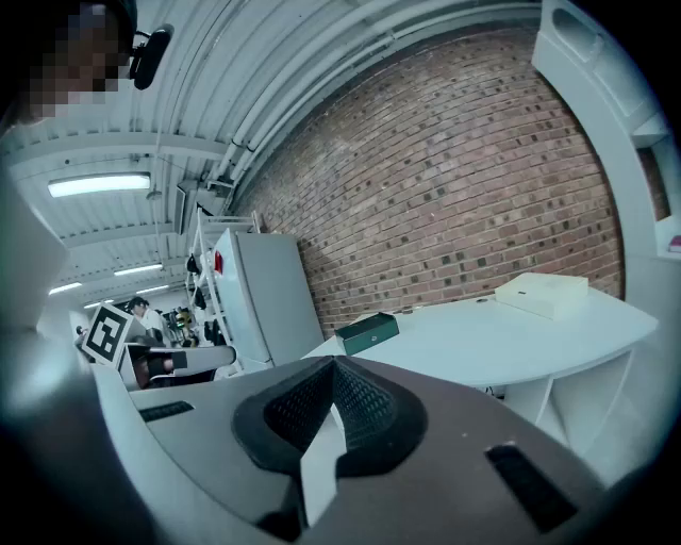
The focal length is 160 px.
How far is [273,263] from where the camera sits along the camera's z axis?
3.536 ft

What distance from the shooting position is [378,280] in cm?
101.8

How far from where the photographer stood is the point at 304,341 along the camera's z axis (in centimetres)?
112.9

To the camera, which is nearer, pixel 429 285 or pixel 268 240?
pixel 429 285

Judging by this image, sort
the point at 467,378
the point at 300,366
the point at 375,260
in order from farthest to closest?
the point at 375,260, the point at 467,378, the point at 300,366

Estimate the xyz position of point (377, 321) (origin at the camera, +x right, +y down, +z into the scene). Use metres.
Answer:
(0.170, 0.203, 0.671)

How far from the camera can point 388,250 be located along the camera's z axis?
951 mm

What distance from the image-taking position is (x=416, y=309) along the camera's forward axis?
0.874m

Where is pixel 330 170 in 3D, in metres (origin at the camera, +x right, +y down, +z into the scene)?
(-0.056, -0.780, 1.080)

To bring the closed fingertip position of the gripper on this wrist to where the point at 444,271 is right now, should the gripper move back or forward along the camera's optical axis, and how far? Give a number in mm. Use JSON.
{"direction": "forward", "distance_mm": 680}

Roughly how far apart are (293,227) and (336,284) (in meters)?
0.663

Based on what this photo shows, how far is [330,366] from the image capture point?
3.91 inches

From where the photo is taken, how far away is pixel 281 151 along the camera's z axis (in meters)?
1.343

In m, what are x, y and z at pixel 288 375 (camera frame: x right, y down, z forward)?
(-0.028, 0.058, 0.082)

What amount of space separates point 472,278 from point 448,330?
395 millimetres

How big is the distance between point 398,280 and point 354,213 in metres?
0.522

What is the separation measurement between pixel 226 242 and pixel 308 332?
850 millimetres

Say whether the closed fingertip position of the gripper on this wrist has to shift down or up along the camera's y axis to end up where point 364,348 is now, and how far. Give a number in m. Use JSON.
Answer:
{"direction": "down", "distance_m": 0.236}

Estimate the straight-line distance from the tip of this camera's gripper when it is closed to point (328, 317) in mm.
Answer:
1252

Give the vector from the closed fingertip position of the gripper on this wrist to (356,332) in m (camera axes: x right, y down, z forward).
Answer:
(0.083, 0.177, 0.515)

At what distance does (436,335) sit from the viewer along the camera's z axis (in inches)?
20.48

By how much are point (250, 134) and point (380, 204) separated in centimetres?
151.6

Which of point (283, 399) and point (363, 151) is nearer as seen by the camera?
point (283, 399)

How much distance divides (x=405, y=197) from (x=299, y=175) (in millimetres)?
939

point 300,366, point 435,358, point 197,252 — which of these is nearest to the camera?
point 300,366

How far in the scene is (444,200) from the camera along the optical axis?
0.723m

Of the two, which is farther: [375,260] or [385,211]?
[375,260]
